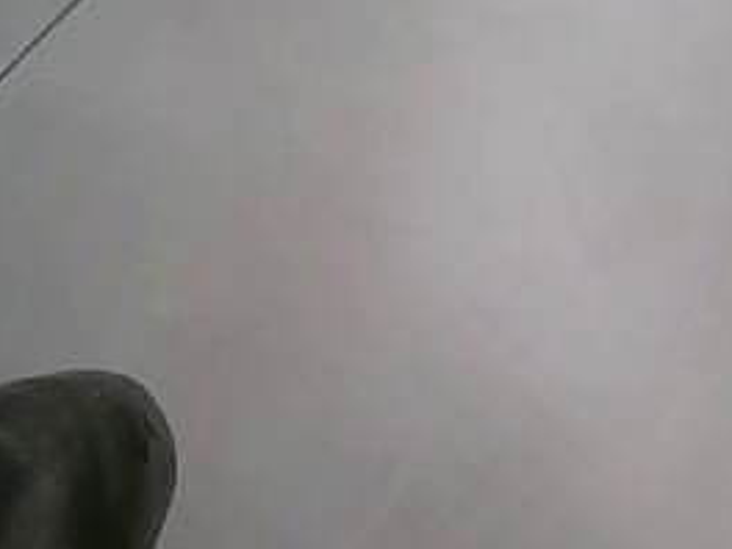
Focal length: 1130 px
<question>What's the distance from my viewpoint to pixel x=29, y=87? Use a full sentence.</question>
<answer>The scene depth at pixel x=29, y=87 is 68.5 centimetres.</answer>
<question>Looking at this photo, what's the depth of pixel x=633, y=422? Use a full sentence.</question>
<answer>The scene depth at pixel x=633, y=422 is 63.3 centimetres.</answer>
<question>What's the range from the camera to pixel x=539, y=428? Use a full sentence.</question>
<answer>Measured from the camera, pixel x=539, y=428 is 63.7 centimetres away.</answer>
